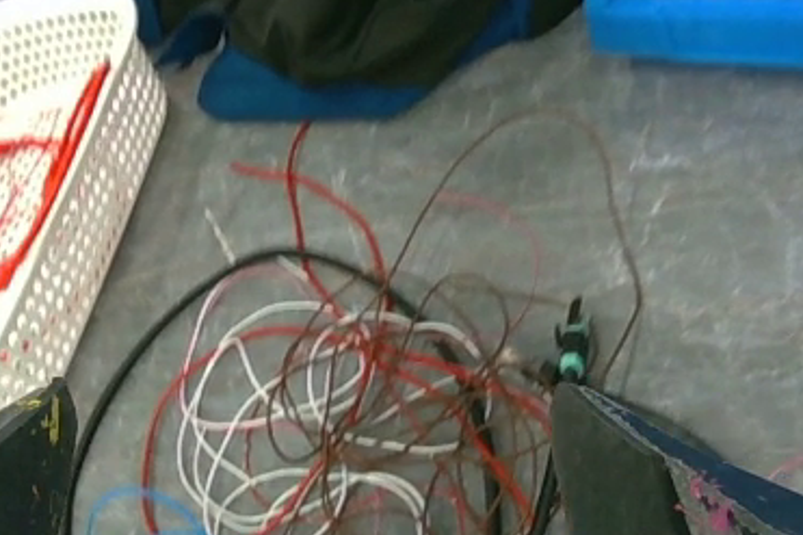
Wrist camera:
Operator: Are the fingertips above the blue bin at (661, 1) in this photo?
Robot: No.
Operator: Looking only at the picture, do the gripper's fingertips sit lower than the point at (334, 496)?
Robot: No.
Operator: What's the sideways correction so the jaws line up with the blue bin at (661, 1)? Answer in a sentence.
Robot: The off-center distance of the blue bin at (661, 1) from the gripper centerline is 7.0 inches to the right.
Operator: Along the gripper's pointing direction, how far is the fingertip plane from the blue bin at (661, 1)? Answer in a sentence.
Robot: Measured along the approach axis, the fingertips are short of the blue bin at (661, 1) by 12.3 inches.
